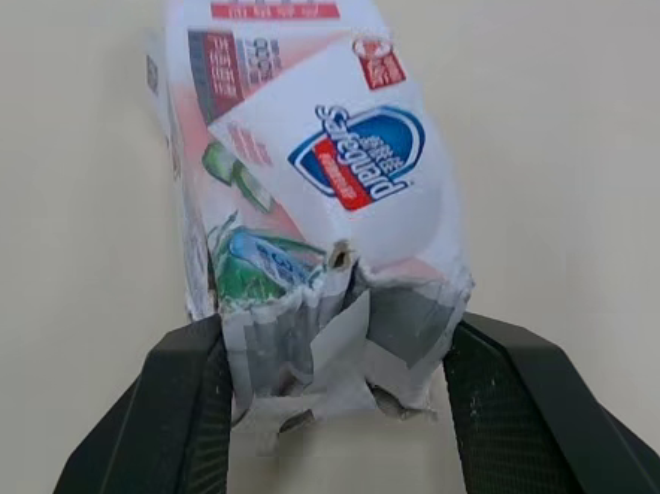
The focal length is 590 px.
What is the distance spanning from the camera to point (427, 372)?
10.0 cm

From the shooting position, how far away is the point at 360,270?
91 millimetres

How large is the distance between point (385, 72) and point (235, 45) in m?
0.036

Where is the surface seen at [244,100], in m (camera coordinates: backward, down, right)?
(-0.121, -0.030, -0.018)

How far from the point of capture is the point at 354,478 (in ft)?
0.342

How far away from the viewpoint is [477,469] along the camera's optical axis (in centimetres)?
8.5

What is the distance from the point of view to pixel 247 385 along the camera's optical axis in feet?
0.305

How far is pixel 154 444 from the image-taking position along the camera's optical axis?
6.2 cm

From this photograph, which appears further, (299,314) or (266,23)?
(266,23)

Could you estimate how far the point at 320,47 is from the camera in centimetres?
13.6

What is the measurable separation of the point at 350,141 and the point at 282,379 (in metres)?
0.044

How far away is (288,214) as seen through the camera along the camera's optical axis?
0.099 m

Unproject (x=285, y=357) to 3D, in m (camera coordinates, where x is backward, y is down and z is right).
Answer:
(-0.092, 0.018, -0.007)

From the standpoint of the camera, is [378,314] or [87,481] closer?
[87,481]

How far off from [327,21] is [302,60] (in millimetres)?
18

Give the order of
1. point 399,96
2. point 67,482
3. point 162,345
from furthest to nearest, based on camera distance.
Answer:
1. point 399,96
2. point 162,345
3. point 67,482

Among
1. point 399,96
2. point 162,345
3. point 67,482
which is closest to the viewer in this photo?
point 67,482

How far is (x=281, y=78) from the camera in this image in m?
0.122

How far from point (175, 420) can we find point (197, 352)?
0.016 meters

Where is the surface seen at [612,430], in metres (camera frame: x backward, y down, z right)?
(-0.065, 0.020, 0.031)

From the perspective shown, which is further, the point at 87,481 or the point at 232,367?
the point at 232,367

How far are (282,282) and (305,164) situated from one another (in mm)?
25

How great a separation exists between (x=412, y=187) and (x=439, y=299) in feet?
0.073
